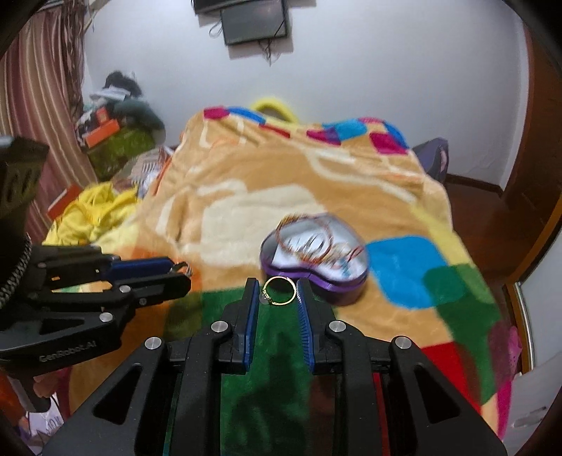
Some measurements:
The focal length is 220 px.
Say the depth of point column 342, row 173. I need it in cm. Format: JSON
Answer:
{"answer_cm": 34.1}
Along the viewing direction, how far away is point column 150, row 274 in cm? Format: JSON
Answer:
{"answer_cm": 14.2}
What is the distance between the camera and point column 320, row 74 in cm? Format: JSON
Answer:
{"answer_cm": 105.2}
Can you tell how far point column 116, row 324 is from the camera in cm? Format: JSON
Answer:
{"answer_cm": 7.5}
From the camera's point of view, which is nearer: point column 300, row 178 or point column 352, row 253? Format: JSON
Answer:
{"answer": "point column 352, row 253"}
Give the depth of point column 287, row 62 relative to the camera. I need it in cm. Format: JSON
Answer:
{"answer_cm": 103.7}
